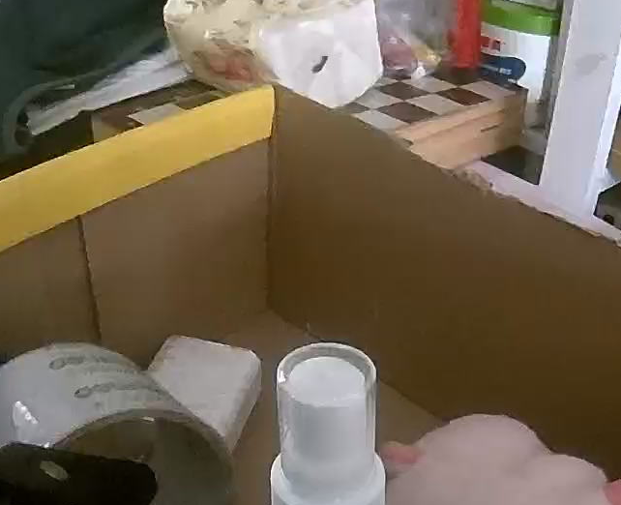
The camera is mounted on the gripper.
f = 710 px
Measured from the camera, the tape roll at (x=98, y=412) is 17.0 cm away.
In camera coordinates, the surface at (x=337, y=284) has a depth of 31.3 cm.
The photo places the surface at (x=338, y=460) at a depth of 10.5 cm.
Depth-wise, of the surface at (x=259, y=133) and the surface at (x=12, y=454), the nearer is the surface at (x=12, y=454).
Seen from the camera, of the surface at (x=477, y=457) and the surface at (x=309, y=486) the further one is the surface at (x=477, y=457).
The camera's distance to the surface at (x=187, y=257) comes out to 29.9 cm.
